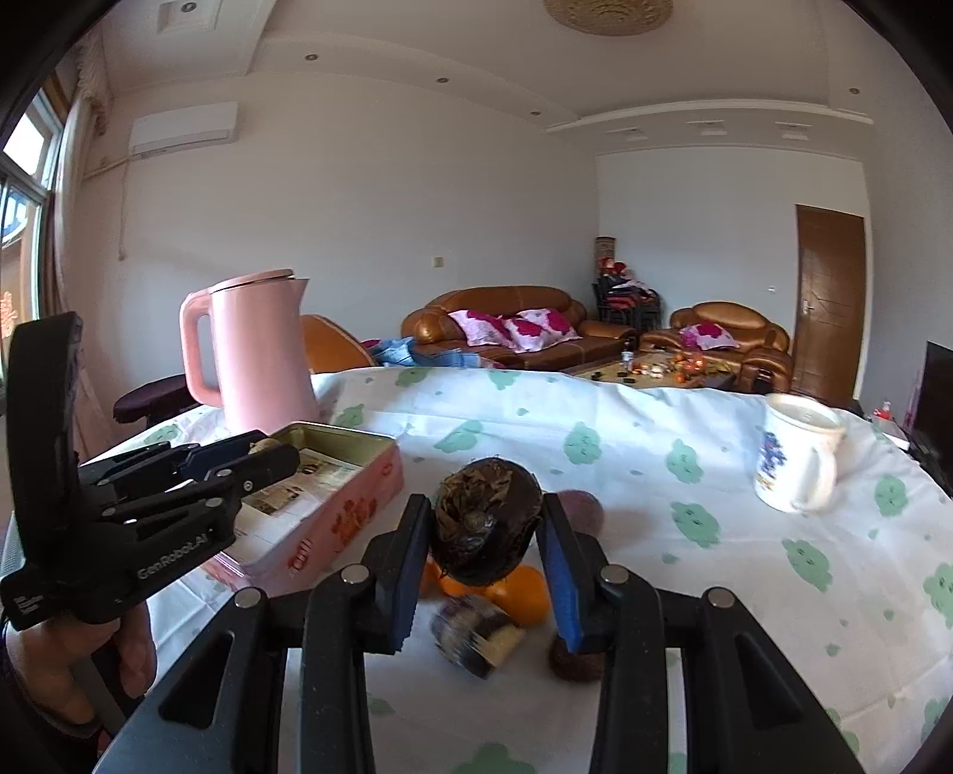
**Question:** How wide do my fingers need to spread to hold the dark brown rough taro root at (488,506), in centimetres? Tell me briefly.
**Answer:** The dark brown rough taro root at (488,506): about 3.1 centimeters.

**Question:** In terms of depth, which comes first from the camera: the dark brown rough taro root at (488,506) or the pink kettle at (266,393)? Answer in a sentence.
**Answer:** The dark brown rough taro root is nearer the lens.

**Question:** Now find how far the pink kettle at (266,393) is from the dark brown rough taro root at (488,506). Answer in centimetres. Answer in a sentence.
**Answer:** It's about 41.8 centimeters.

